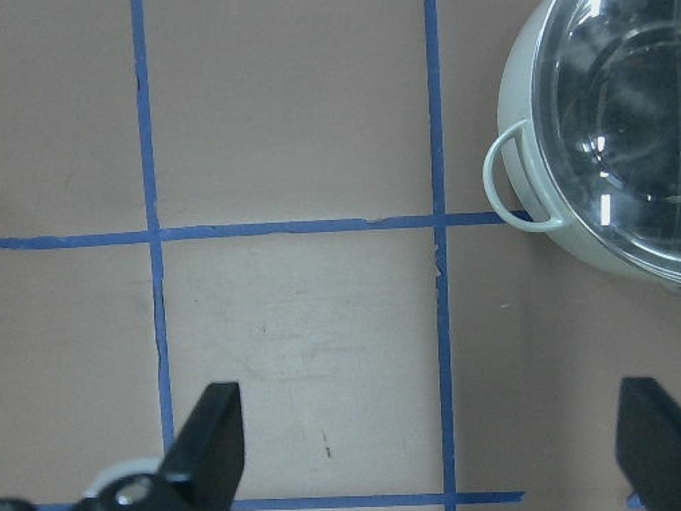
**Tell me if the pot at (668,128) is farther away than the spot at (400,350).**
No.

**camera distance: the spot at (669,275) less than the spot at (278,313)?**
Yes.

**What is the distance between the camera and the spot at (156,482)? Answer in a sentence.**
The spot at (156,482) sits about 10.4 centimeters away.

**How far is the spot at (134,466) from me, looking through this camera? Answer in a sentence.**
The depth is 55.2 centimeters.

